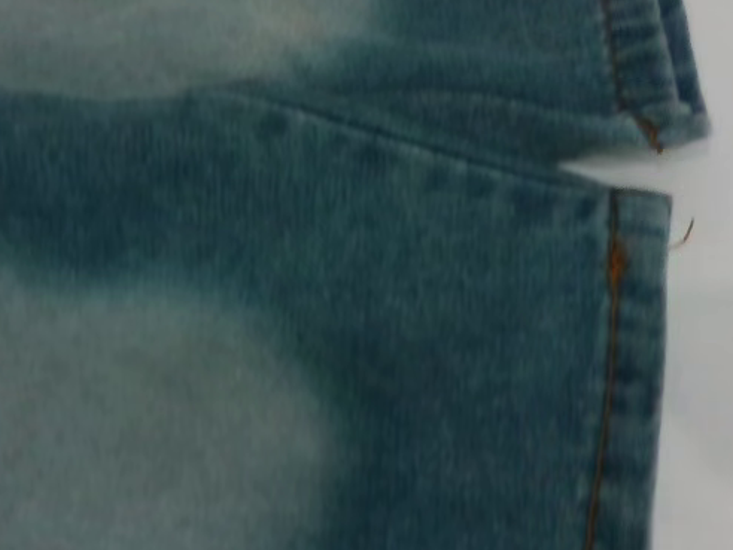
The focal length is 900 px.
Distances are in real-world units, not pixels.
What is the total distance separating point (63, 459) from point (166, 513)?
0.033 m

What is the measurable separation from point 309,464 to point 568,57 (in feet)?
0.484

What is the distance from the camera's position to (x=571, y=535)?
0.226 m

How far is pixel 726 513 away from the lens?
0.226 metres

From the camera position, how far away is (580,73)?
0.279m

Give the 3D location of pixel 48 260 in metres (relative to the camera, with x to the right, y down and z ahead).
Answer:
(-0.092, -0.004, 0.260)

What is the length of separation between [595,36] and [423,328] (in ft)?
0.364

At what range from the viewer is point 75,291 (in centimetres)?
25.8

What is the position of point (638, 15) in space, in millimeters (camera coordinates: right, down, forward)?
(84, -80, 287)

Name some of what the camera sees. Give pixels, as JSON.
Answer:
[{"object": "loose thread", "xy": [684, 231]}]

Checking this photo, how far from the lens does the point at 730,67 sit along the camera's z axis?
28.0 cm

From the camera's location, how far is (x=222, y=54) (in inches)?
11.64

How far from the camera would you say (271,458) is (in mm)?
238

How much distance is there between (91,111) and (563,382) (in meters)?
0.152

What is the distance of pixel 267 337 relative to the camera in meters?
0.251
